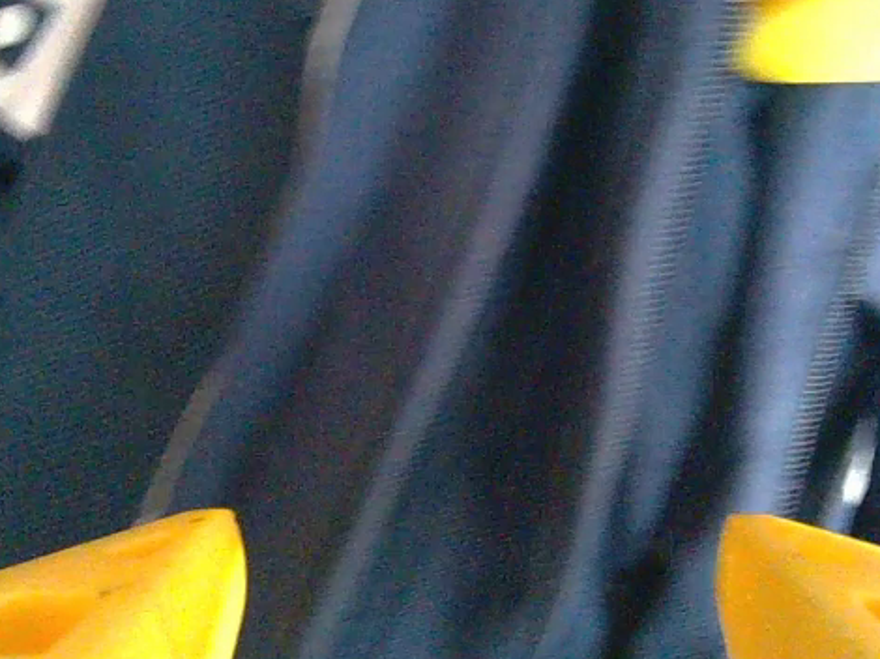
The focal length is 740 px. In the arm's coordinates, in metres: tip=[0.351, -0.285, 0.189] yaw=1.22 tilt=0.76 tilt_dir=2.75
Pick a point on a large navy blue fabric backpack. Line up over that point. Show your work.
Large navy blue fabric backpack: pixel (201, 287)
Going straight down, the gripper lands at: (463, 535)
Gap right in the picture ≈ -0.071 m
Gap up in the picture ≈ 0.062 m
Picture right, in the arm's axes = (cos(yaw), sin(yaw)) = (cos(1.22), sin(1.22)) = (0.344, 0.939)
Picture up, in the arm's axes = (-sin(yaw), cos(yaw)) = (-0.939, 0.344)
Move = gap right × picture right + gap up × picture up = -0.071 × (0.344, 0.939) + 0.062 × (-0.939, 0.344) = (-0.083, -0.045) m
New position = tip + move = (0.351, -0.285) + (-0.083, -0.045) = (0.268, -0.330) m
Length of the move = √((-0.083)² + (-0.045)²) = 0.094 m
Lined up before moving (within 0.02 m)? 0.094 ≥ 0.02, so no
